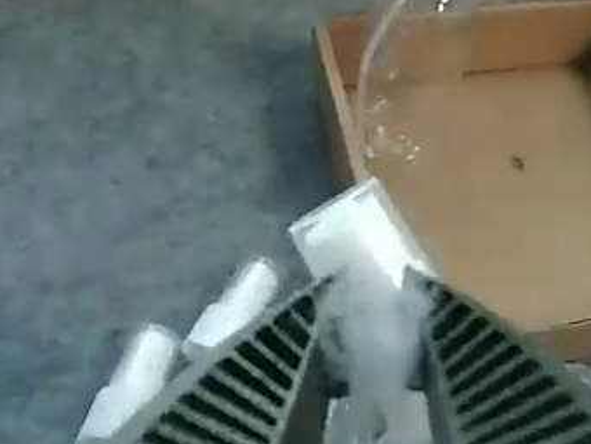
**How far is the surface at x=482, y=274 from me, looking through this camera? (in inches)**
Roughly 11.5 in

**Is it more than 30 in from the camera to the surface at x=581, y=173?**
No

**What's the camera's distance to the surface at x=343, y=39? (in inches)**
Roughly 12.7 in

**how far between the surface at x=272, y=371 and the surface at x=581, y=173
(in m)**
Roughly 0.240 m

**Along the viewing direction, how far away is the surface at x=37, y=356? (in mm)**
Roughly 276 mm

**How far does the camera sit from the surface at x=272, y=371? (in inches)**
Roughly 4.5 in

